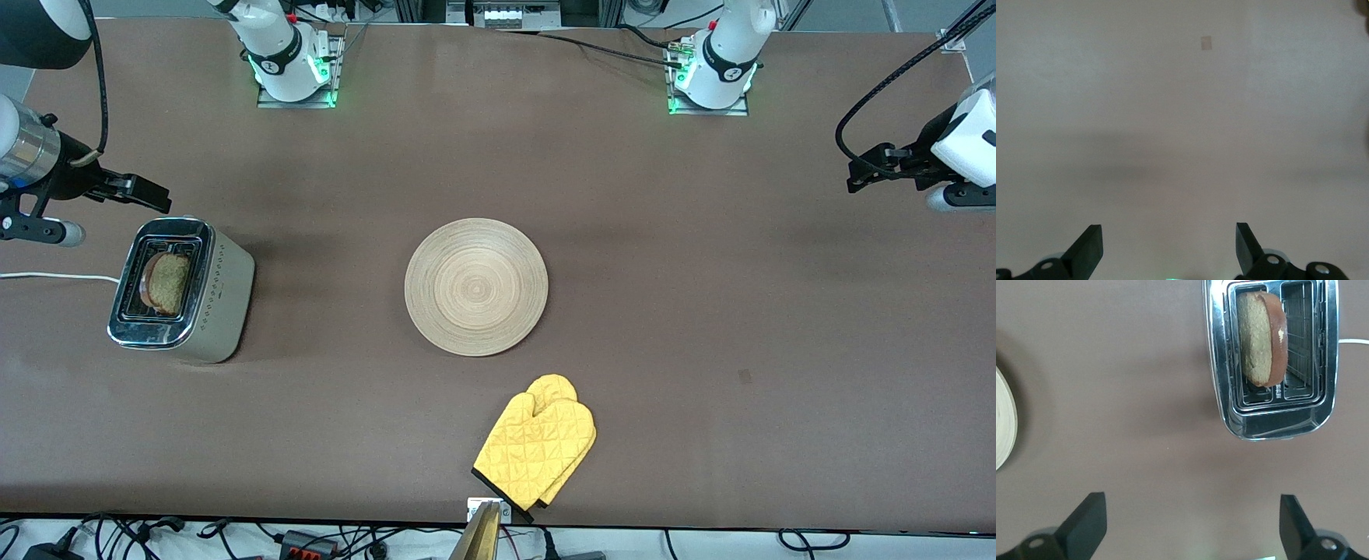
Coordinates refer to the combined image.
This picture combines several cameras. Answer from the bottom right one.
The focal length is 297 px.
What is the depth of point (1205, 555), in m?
0.659
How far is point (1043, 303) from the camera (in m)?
0.491
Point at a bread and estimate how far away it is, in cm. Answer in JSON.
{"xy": [1259, 339], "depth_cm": 32.7}
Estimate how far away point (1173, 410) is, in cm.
55.7
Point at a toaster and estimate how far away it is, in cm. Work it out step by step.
Location: (1271, 427)
Edge pixels: (1208, 336), (1338, 331)
Apparent size = sqrt((1338 - 1208)**2 + (336 - 331)**2) = 130 px
True size ~ 15.5 cm
Depth = focal length * true size / apparent size = 297 * 15.5 / 130 = 35.4 cm
